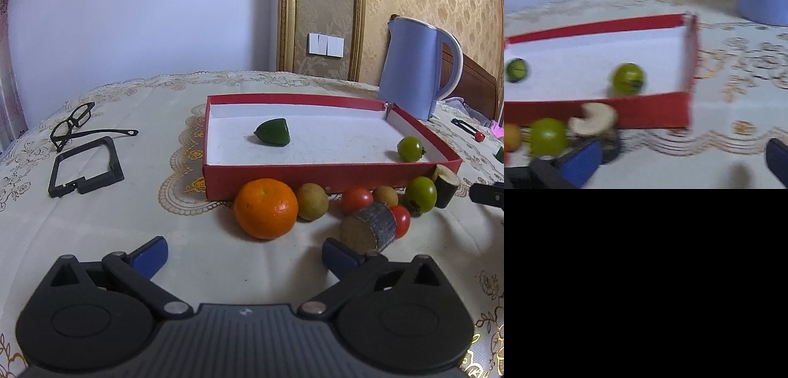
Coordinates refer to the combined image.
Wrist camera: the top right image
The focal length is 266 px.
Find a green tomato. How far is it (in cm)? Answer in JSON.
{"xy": [628, 78], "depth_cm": 23.6}
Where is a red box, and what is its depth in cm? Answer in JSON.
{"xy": [650, 113], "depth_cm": 20.3}
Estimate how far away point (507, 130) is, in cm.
18.9
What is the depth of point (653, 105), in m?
0.20
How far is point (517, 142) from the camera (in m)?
0.19
